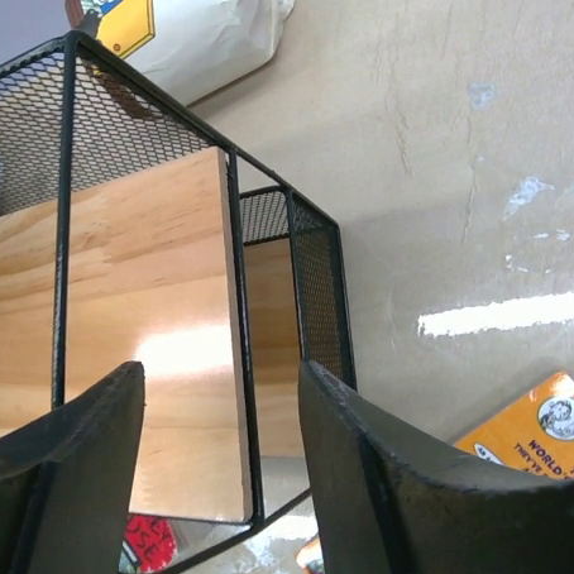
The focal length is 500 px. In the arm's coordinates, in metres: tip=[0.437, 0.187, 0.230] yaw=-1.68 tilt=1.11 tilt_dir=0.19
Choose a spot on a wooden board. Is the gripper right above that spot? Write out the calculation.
Wooden board: at (269, 278)
Spot straight below the gripper: (383, 379)
Error right in the picture ≈ -0.071 m
Error up in the picture ≈ 0.073 m
Picture right, in the arm's axes = (cos(yaw), sin(yaw)) = (cos(-1.68), sin(-1.68)) = (-0.109, -0.994)
Picture up, in the arm's axes = (-sin(yaw), cos(yaw)) = (0.994, -0.109)
Move = error right × picture right + error up × picture up = -0.071 × (-0.109, -0.994) + 0.073 × (0.994, -0.109) = (0.080, 0.063) m
Target = tip + move = (0.437, 0.187) + (0.080, 0.063) = (0.517, 0.250) m
Length of the move = √(0.080² + 0.063²) = 0.102 m
Lined up (within 0.02 m)? 0.102 ≥ 0.02, so no
